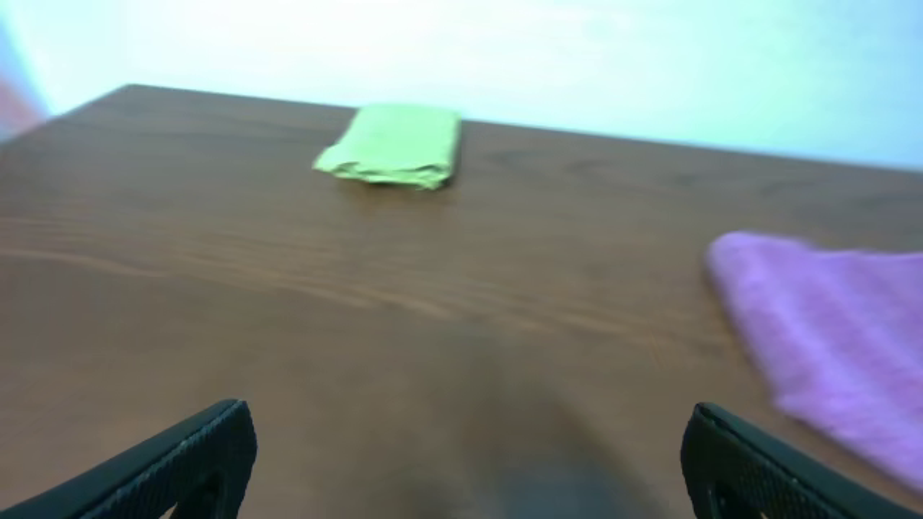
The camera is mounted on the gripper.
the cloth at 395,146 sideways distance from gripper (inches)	2.7 left
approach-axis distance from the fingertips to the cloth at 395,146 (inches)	15.8
